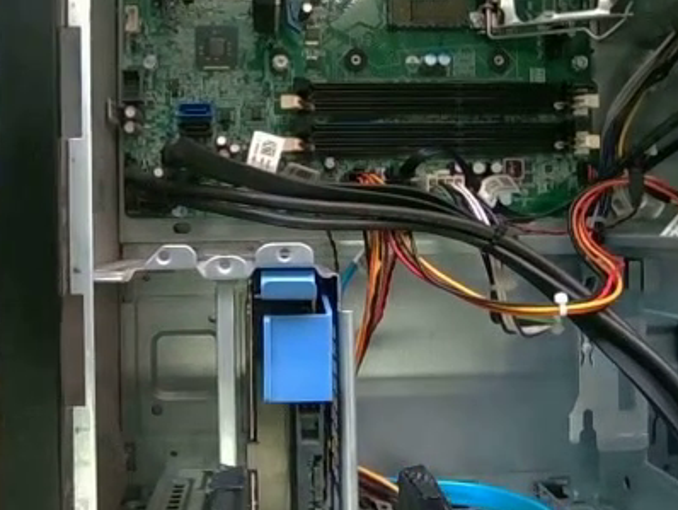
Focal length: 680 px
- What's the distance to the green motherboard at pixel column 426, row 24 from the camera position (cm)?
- 34.8 centimetres
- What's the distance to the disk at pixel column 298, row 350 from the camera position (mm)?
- 206 millimetres
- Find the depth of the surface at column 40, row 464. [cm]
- 18.2 centimetres
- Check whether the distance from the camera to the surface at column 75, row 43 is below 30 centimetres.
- Yep
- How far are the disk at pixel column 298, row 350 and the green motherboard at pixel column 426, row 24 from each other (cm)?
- 21.3 centimetres
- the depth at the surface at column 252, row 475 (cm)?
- 20.9 centimetres
